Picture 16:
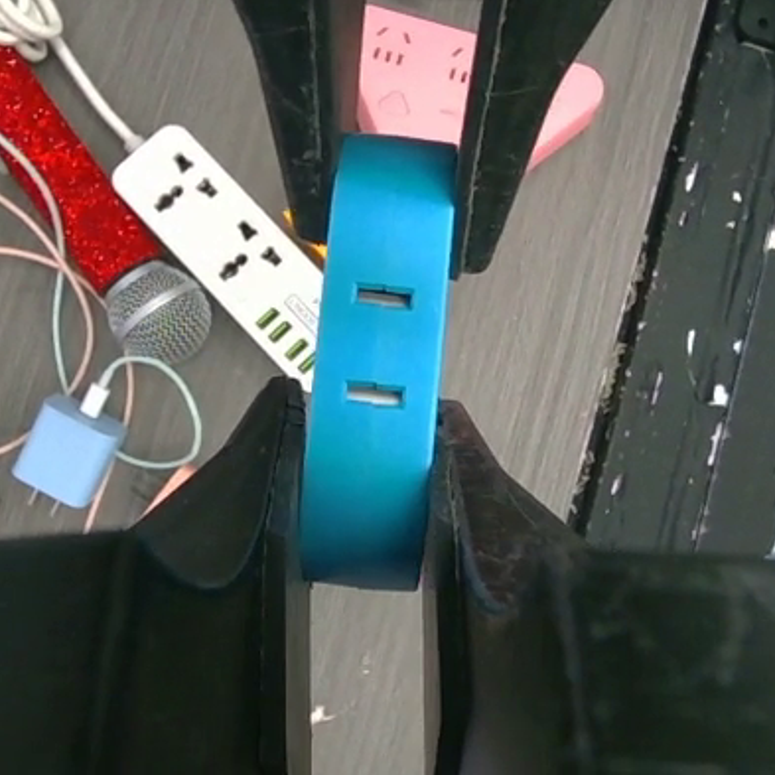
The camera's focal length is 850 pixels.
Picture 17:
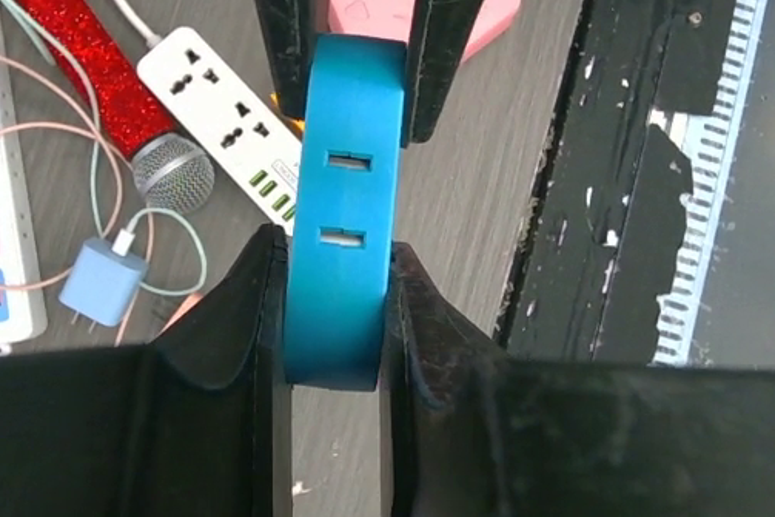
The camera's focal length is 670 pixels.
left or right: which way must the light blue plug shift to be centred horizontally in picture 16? right
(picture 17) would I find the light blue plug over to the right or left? left
